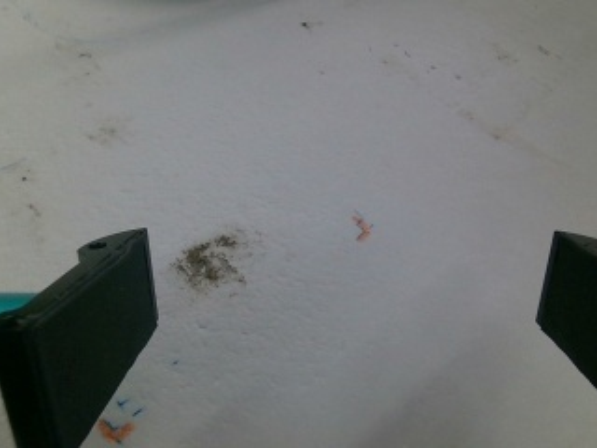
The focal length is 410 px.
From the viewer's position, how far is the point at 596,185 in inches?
7.04

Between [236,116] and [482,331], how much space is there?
12.9 cm

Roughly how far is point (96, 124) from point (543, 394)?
0.19m

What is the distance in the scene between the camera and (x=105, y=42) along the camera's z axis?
0.20 metres

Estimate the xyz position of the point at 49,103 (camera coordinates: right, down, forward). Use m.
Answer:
(-0.104, -0.050, 0.169)

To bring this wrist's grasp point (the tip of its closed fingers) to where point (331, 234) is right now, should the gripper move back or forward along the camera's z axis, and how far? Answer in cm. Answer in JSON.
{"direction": "forward", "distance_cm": 3.4}

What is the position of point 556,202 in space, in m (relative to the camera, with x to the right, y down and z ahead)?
(0.110, -0.009, 0.170)

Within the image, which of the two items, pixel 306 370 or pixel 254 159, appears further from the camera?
pixel 254 159

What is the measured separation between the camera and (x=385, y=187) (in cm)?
16.3

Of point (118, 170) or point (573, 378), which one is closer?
point (573, 378)

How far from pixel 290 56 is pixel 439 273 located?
13.4 cm

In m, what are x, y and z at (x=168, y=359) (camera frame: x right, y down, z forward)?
(-0.037, 0.039, 0.115)

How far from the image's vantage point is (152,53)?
0.20m

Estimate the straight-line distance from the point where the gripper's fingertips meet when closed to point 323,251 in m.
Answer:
0.03

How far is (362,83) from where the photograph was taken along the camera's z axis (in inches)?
7.96

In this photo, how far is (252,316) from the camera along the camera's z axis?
12.6 cm

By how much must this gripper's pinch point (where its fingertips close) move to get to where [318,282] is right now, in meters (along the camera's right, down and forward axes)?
(-0.006, 0.013, 0.022)

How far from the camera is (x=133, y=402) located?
10.8 cm

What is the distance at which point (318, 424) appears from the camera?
0.360ft

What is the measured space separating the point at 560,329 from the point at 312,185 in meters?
0.10

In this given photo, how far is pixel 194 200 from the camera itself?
14.9 centimetres

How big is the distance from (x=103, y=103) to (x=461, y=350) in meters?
0.17

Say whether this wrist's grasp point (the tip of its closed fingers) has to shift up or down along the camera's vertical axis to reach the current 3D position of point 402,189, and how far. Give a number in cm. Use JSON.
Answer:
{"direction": "up", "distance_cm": 2.0}

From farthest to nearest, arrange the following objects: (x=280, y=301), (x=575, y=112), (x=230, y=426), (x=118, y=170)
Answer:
(x=575, y=112), (x=118, y=170), (x=280, y=301), (x=230, y=426)

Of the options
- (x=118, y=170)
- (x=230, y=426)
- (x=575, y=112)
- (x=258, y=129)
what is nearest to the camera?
(x=230, y=426)

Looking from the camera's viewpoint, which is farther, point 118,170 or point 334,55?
point 334,55

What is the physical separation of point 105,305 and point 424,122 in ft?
0.53
